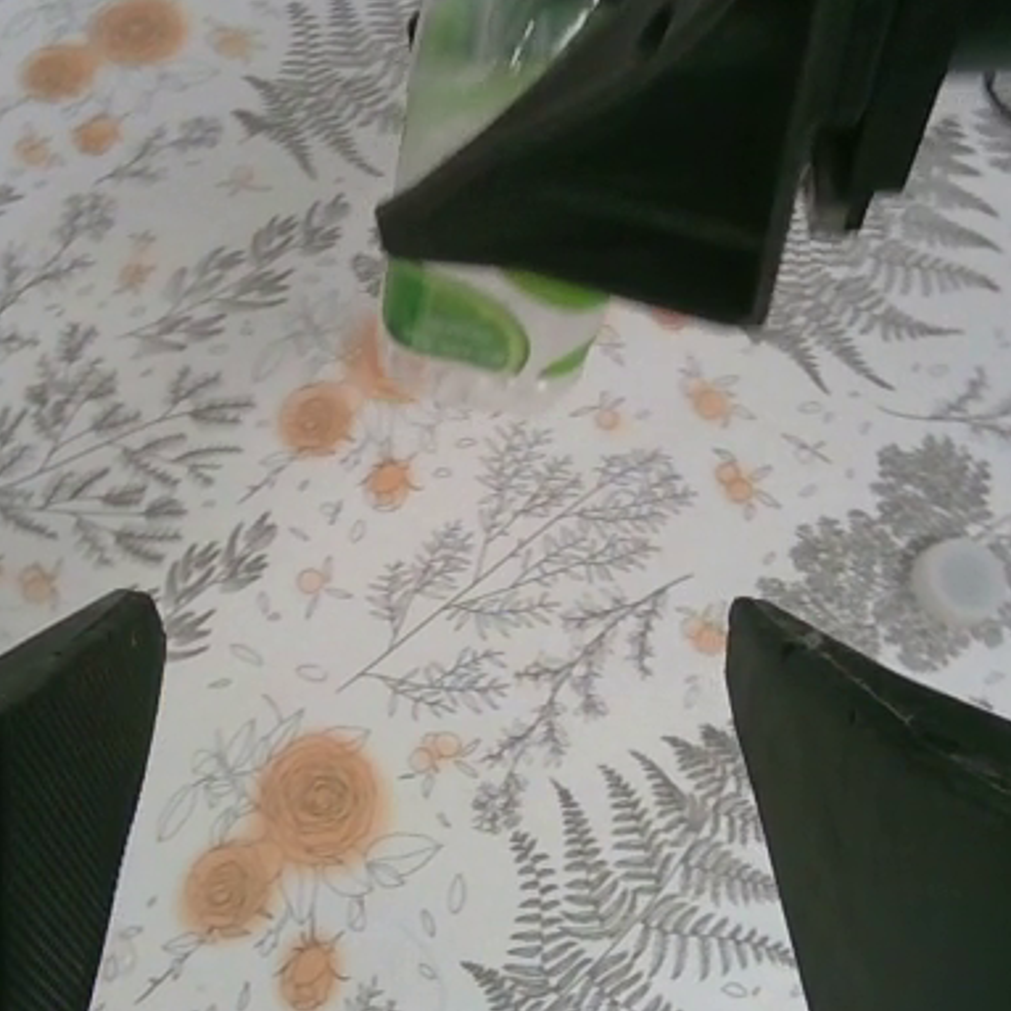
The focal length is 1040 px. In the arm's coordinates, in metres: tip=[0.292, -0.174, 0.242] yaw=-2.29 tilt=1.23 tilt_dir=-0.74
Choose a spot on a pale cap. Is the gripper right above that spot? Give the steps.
Pale cap: pixel (956, 576)
Where the gripper would land: (414, 767)
Offset right in the picture ~ 0.202 m
Offset up in the picture ~ 0.069 m
Picture right, in the arm's axes = (cos(yaw), sin(yaw)) = (cos(-2.29), sin(-2.29)) = (-0.659, -0.752)
Picture up, in the arm's axes = (-sin(yaw), cos(yaw)) = (0.752, -0.659)
Move = offset right * picture right + offset up * picture up = 0.202 * (-0.659, -0.752) + 0.069 * (0.752, -0.659) = (-0.081, -0.197) m
Goal = tip + move = (0.292, -0.174) + (-0.081, -0.197) = (0.211, -0.371) m
Distance to move = sqrt((-0.081)**2 + (-0.197)**2) = 0.213 m
Lined up (within 0.02 m)? 0.213 >= 0.02, so no
